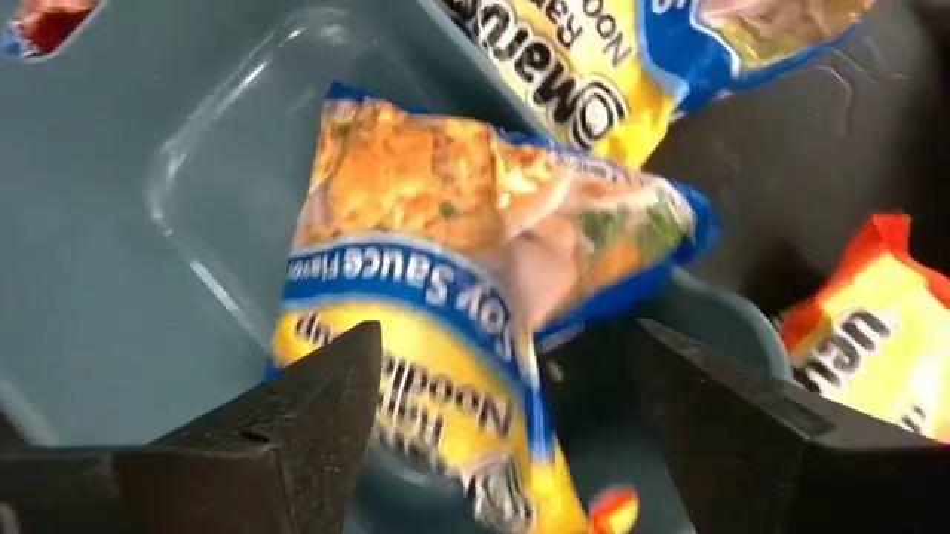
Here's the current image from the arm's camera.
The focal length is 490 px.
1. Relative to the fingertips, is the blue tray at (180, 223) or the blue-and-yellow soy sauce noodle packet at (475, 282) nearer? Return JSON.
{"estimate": "blue-and-yellow soy sauce noodle packet"}
